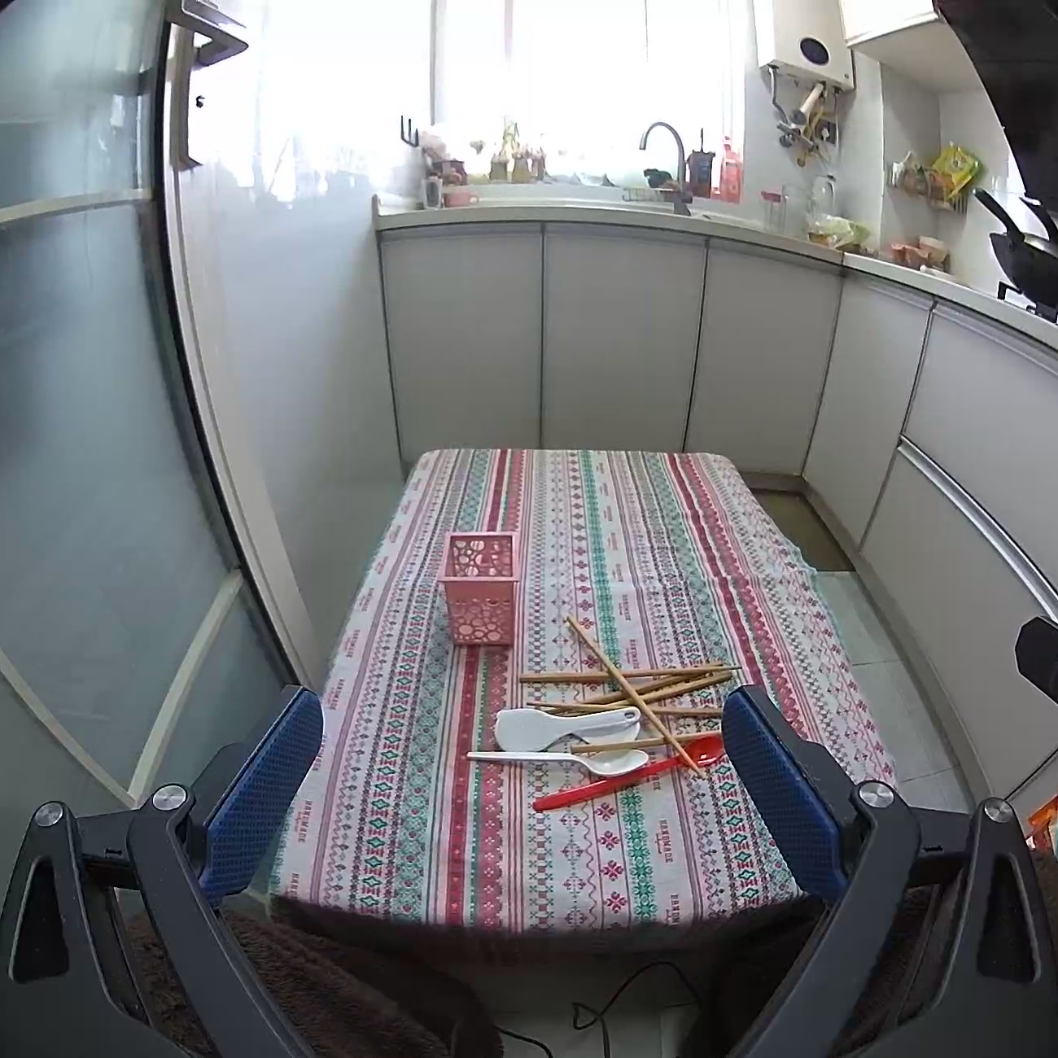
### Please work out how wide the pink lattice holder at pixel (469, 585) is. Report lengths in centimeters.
about 7.1 cm

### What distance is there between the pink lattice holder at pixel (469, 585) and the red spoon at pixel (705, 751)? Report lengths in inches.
about 10.9 in

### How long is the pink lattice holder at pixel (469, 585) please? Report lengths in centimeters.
about 12.0 cm

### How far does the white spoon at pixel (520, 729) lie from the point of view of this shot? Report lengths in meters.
about 0.448 m

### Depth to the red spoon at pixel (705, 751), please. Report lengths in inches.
about 16.7 in

